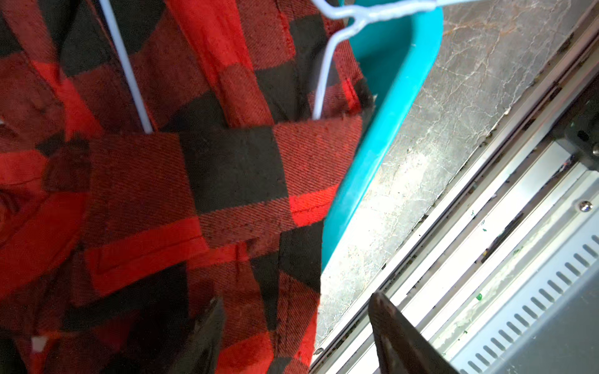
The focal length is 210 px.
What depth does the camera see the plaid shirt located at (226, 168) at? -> 8.9 cm.
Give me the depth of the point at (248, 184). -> 9.1 cm.
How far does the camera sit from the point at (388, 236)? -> 21.7 cm.
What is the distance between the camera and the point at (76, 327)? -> 7.5 cm.
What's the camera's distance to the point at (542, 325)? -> 21.3 cm.
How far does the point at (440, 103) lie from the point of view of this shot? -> 20.1 cm.
